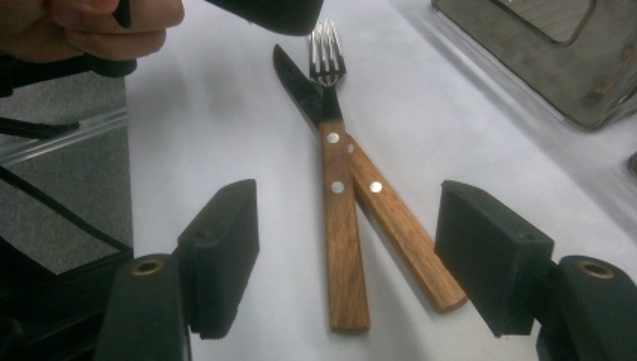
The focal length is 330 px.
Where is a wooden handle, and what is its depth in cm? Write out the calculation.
Pixel: (403, 229)
Opposite edges: (350, 151), (455, 307)
Size in the image = sqrt((455 - 350)^2 + (307 - 151)^2) = 188 px
True size: about 8.6 cm
Distance = focal length * true size / size in the image = 330 * 8.6 / 188 = 15.1 cm
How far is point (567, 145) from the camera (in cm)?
17.2
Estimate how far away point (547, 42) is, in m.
0.171
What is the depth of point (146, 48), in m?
0.158
